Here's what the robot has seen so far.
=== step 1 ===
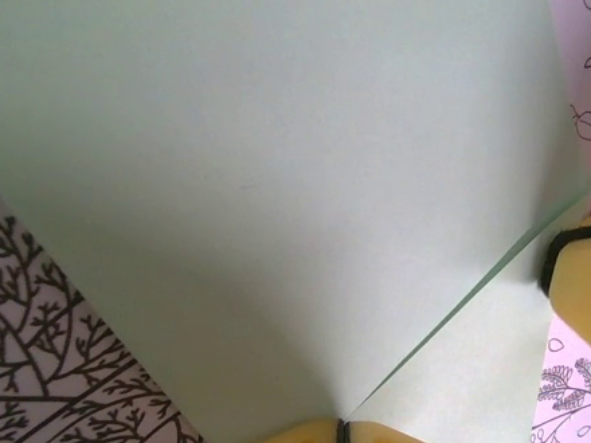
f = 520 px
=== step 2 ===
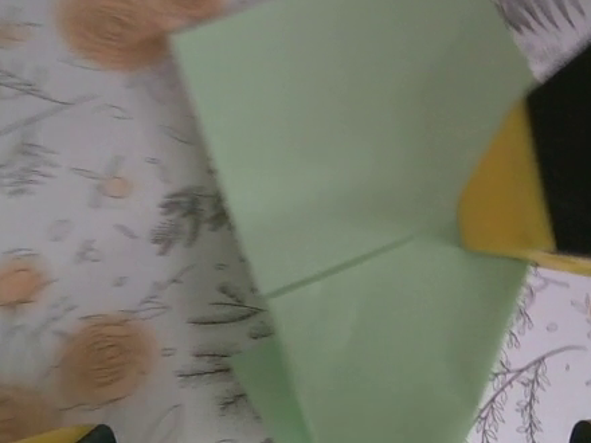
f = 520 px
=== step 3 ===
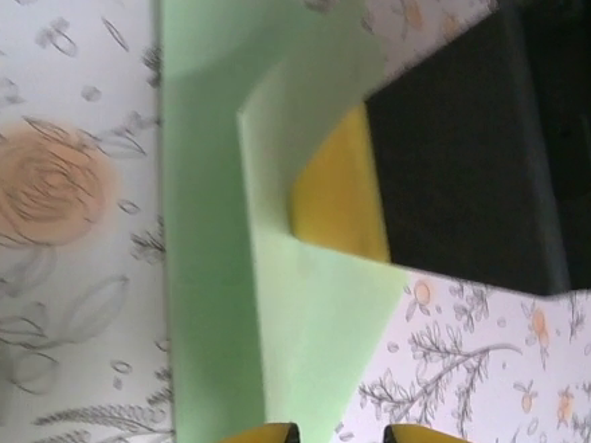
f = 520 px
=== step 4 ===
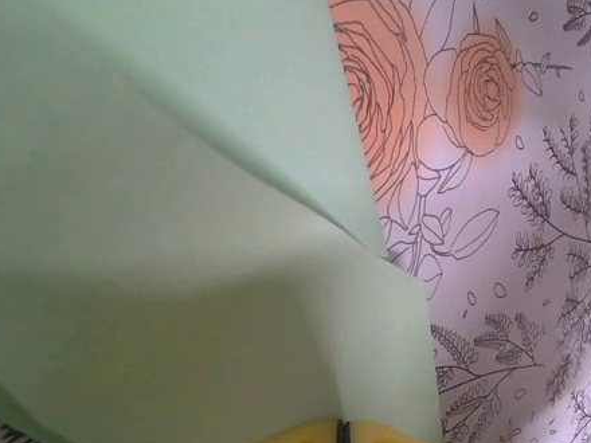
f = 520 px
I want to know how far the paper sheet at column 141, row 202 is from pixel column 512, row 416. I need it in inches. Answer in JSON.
{"estimate_in": 4.9}

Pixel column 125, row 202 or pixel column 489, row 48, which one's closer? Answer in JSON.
{"estimate": "pixel column 125, row 202"}

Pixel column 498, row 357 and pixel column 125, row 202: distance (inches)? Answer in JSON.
{"estimate_in": 4.2}

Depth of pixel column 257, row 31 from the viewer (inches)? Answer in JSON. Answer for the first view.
{"estimate_in": 2.9}

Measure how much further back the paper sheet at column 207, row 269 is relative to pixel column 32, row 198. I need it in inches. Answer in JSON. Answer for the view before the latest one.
{"estimate_in": 0.9}

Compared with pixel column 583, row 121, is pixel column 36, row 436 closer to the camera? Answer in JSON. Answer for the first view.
{"estimate": true}

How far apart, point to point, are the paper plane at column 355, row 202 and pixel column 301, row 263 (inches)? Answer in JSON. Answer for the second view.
{"estimate_in": 1.0}

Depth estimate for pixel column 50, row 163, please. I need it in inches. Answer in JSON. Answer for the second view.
{"estimate_in": 7.8}

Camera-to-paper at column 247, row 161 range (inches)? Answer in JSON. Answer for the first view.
{"estimate_in": 3.0}

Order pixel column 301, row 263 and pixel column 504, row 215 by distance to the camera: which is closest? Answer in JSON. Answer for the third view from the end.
{"estimate": "pixel column 504, row 215"}

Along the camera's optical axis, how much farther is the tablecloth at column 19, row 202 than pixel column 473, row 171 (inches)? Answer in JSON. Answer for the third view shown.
{"estimate_in": 0.8}

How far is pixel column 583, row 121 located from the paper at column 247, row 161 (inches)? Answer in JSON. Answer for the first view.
{"estimate_in": 3.3}

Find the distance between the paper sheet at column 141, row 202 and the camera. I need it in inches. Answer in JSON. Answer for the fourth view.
{"estimate_in": 2.6}

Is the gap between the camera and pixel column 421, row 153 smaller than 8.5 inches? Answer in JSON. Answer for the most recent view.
{"estimate": true}

